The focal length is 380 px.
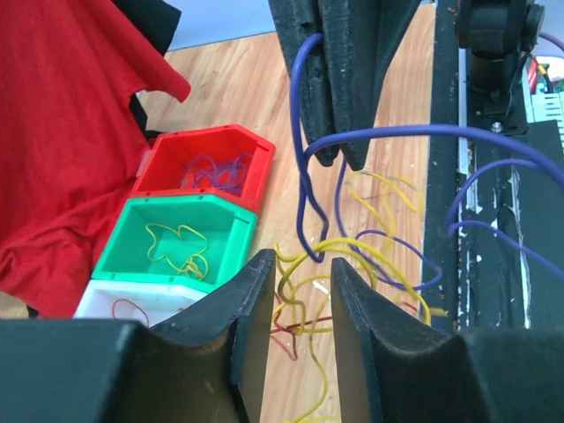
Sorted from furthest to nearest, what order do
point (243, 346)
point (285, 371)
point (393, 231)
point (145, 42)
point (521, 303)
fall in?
point (145, 42)
point (393, 231)
point (285, 371)
point (521, 303)
point (243, 346)

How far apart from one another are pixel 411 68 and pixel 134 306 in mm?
539

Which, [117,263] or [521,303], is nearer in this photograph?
[521,303]

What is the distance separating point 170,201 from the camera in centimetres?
50.9

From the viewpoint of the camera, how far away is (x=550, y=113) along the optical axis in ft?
1.504

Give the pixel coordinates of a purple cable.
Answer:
(297,132)

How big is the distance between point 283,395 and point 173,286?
168 mm

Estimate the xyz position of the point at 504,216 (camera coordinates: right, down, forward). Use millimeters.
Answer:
(251, 5, 413)

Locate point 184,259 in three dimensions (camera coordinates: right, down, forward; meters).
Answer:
(-0.137, 0.068, 0.545)

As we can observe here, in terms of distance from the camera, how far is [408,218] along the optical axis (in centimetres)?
45.8

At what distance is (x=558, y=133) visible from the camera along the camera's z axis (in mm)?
438

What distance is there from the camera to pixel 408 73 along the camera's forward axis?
1.937ft

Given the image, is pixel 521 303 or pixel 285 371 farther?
pixel 285 371

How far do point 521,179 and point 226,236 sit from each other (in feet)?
1.253

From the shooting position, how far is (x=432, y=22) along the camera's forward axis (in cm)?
63.6

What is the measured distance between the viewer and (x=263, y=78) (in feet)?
2.351

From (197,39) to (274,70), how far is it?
352 mm

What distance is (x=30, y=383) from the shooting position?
0.032 meters
